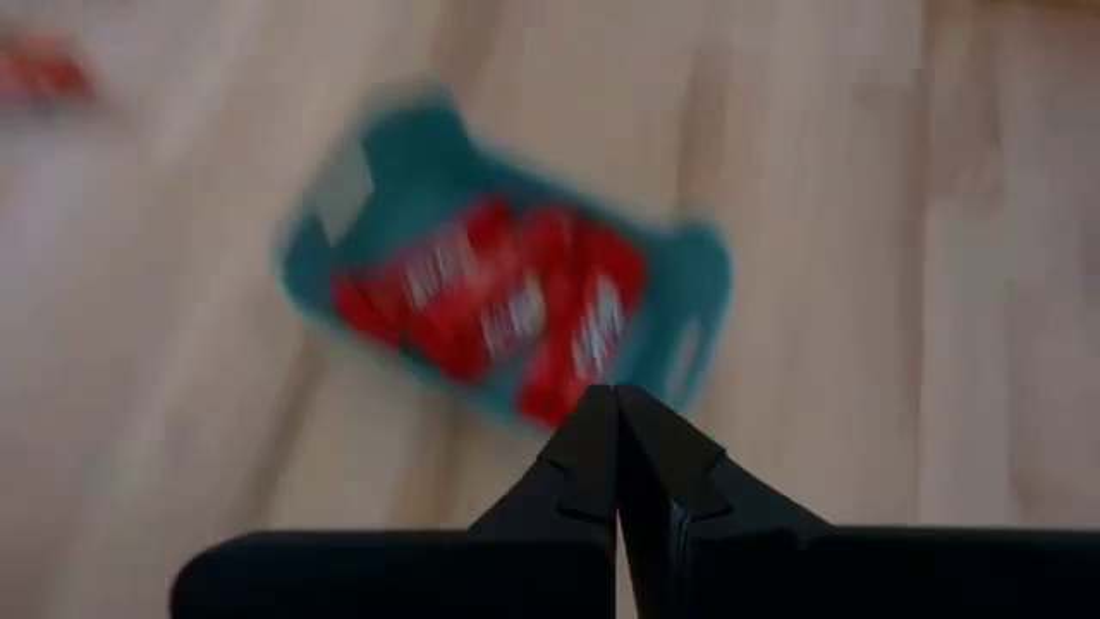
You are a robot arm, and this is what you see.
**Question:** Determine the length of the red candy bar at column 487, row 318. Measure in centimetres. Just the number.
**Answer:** 7.9

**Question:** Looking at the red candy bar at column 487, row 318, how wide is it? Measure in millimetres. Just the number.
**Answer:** 36

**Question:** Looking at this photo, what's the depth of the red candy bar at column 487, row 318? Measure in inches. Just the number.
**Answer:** 9.0

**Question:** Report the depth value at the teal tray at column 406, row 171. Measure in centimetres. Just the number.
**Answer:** 24.3

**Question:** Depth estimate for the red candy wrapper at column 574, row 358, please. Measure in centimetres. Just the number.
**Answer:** 22.9

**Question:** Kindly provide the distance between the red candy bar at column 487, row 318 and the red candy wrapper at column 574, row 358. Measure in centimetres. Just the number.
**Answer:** 4.0

